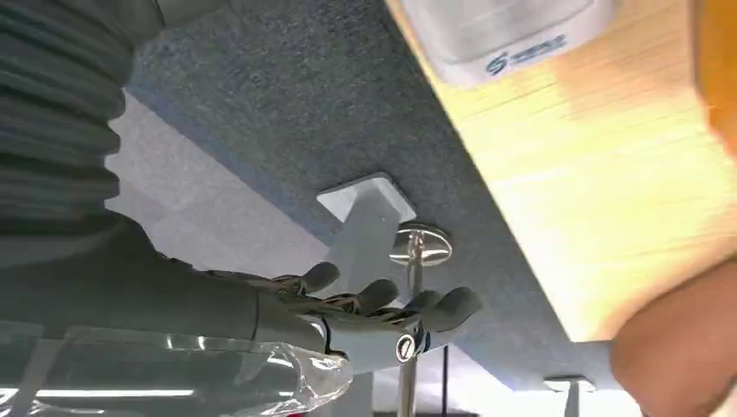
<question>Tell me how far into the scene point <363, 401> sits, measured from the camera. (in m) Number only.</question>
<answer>1.069</answer>
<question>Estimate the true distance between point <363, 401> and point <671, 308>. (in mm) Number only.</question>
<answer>879</answer>
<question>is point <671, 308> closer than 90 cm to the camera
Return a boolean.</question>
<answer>True</answer>
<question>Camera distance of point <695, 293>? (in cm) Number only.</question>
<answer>36.6</answer>
